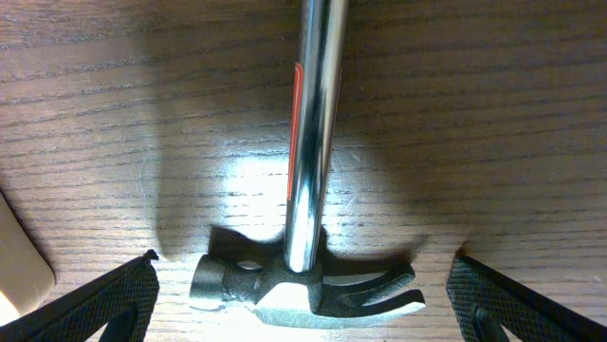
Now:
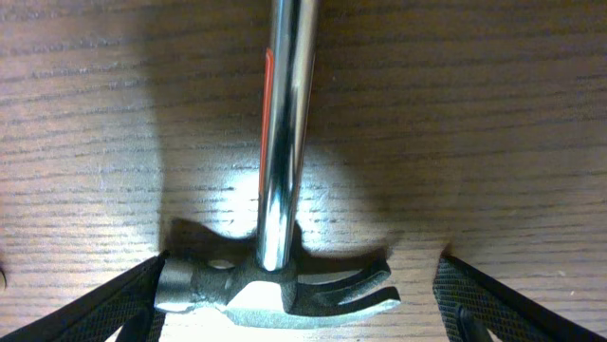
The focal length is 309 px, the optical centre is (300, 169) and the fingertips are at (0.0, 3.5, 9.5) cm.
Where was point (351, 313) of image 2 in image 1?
[376, 314]
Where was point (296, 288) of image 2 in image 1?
[322, 290]
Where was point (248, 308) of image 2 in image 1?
[277, 308]
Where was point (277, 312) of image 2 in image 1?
[304, 312]
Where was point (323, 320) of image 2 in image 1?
[349, 321]
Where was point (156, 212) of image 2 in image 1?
[191, 216]
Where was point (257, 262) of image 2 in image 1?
[285, 264]
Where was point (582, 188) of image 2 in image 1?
out of view
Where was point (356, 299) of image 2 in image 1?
[380, 301]
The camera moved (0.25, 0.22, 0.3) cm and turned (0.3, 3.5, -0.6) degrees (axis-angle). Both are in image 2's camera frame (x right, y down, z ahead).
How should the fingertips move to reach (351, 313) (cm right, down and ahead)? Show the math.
In image 1: (376, 314)
Lens distortion: small
With the camera's turn undone = (376, 314) rotated by (-0.3, -3.5, 0.6) degrees = (355, 315)
Parallax in x = 355 − 351 = 4 px, too small to triangulate
Estimated depth ≈ 9.0 cm
Right of the camera = (x − centre x) × depth / focal length = (351 − 300) × 9.0 / 309 = 1.5 cm
Down from the camera = (y − centre y) × depth / focal length = (313 − 169) × 9.0 / 309 = 4.2 cm
From the fingertips = (right, down, depth) − fingertips = (1.5, 4.2, 9.0) − (0.0, 3.5, 9.5) = (1.5, 0.7, -0.5) cm
Would closing now pinch that exact spot? yes
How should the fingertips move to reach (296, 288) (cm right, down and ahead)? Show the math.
In image 1: (322, 290)
Lens distortion: small
With the camera's turn undone = (322, 290) rotated by (-0.3, -3.5, 0.6) degrees = (302, 292)
Parallax in x = 302 − 296 = 6 px, too small to triangulate
Estimated depth ≈ 9.2 cm
Right of the camera = (x − centre x) × depth / focal length = (296 − 300) × 9.2 / 309 = -0.1 cm
Down from the camera = (y − centre y) × depth / focal length = (288 − 169) × 9.2 / 309 = 3.5 cm
From the fingertips = (right, down, depth) − fingertips = (-0.1, 3.5, 9.2) − (0.0, 3.5, 9.5) = (-0.1, 0.0, -0.3) cm
Would closing now pinch that exact spot? yes
